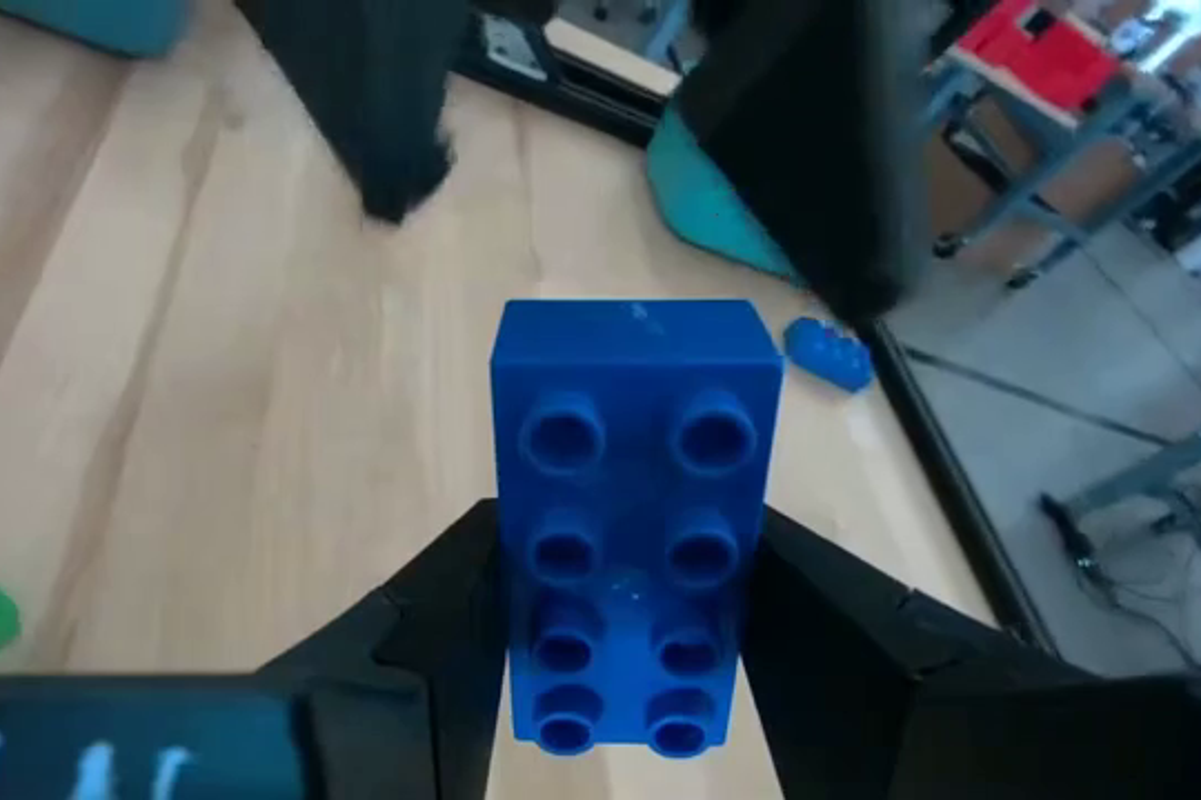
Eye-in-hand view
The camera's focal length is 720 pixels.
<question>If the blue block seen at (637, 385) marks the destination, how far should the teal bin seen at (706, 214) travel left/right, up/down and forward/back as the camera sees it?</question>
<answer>left by 104 millimeters; down by 133 millimeters; back by 430 millimeters</answer>
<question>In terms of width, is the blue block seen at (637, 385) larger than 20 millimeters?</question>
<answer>yes</answer>
